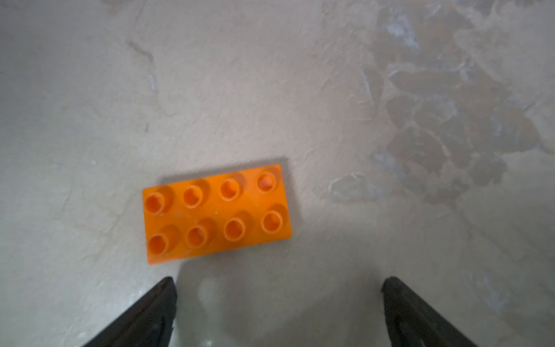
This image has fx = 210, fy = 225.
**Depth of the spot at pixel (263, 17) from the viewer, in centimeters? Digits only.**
12.1

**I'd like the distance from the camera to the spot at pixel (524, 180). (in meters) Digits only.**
0.109

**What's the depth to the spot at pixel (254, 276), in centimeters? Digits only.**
10.2

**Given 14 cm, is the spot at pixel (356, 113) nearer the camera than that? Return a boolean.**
true

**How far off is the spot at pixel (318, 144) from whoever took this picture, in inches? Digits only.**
4.4

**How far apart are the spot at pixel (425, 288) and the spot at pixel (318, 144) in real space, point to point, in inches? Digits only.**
3.3

